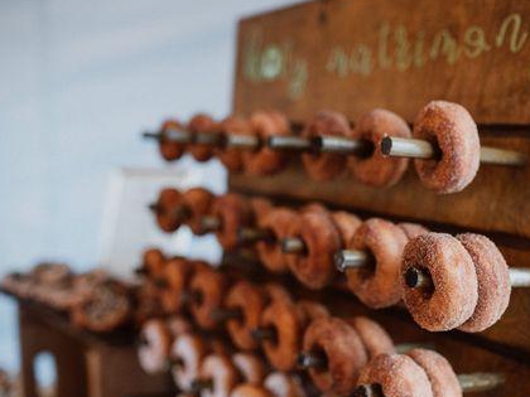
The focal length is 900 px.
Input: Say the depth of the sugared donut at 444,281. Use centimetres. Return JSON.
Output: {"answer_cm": 71.9}
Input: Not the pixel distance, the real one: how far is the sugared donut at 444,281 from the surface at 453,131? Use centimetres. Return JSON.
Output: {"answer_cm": 13.9}
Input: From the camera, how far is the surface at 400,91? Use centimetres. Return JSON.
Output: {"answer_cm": 100.4}
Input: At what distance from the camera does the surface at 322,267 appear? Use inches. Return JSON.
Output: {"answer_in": 36.1}
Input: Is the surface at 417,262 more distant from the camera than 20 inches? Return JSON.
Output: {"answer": true}
